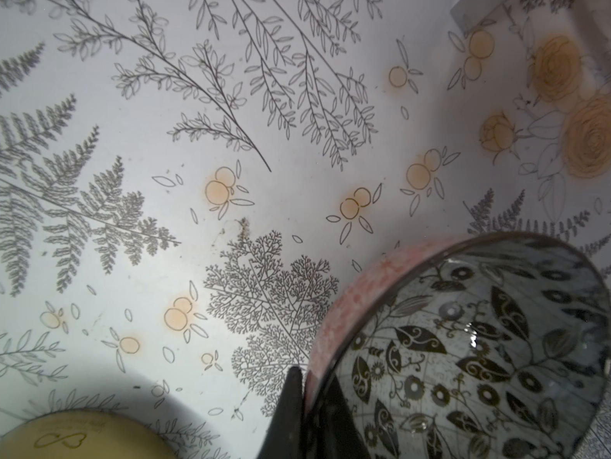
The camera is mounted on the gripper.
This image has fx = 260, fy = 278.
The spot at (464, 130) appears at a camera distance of 13 centimeters.
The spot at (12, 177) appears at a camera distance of 10 centimeters.
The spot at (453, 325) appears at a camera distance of 13 centimeters.
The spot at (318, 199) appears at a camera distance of 12 centimeters.
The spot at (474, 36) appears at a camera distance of 12 centimeters.
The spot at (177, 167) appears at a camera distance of 11 centimeters.
